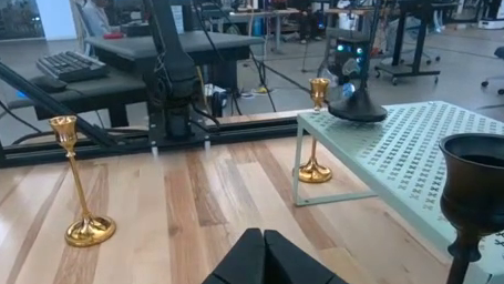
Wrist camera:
Q: In photo terms, if a rope tied to the gold candle stick holder seen at (91,230) is pulled leftwards, does the gold candle stick holder seen at (91,230) move toward the centre or away from the centre?
A: away from the centre
Q: Which way should I slide the picture under the crop box to centre the gold candle stick holder seen at (91,230), right or left?
A: right
